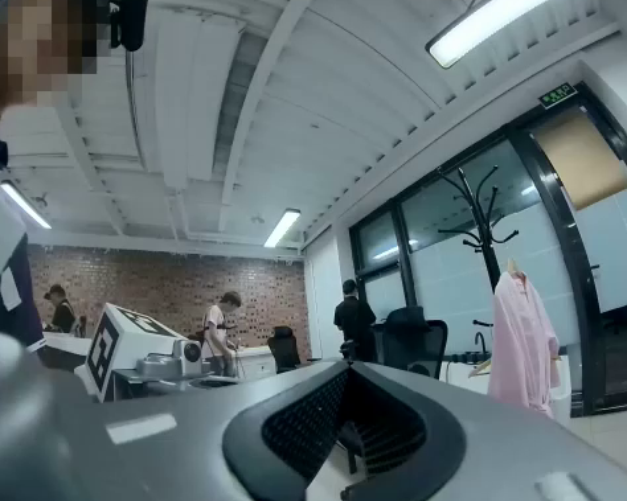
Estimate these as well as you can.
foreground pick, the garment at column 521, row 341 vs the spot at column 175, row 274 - the garment at column 521, row 341
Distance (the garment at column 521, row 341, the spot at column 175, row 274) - 13.4 ft
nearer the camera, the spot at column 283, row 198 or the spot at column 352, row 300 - the spot at column 352, row 300
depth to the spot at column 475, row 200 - 2.2 ft
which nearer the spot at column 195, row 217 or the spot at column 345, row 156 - the spot at column 345, row 156
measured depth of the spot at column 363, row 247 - 10.4 ft
